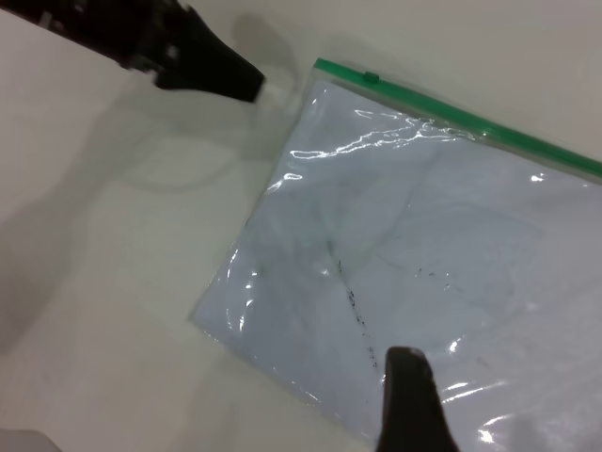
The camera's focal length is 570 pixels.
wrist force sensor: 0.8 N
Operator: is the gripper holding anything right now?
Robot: No, the black fingers are apart with nothing held between them.
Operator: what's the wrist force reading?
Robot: 0.8 N
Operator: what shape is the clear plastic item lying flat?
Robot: It looks rectangular, though part of it runs out of the frame.
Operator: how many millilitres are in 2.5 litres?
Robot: There are 2500 millilitres in 2.5 litres.
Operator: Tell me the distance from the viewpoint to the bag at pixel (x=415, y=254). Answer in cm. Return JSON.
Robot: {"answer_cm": 41}
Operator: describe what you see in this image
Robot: A clear plastic bag with a green zip edge lies flat on a pale surface, with black gripper fingers at the top left and bottom of the view.
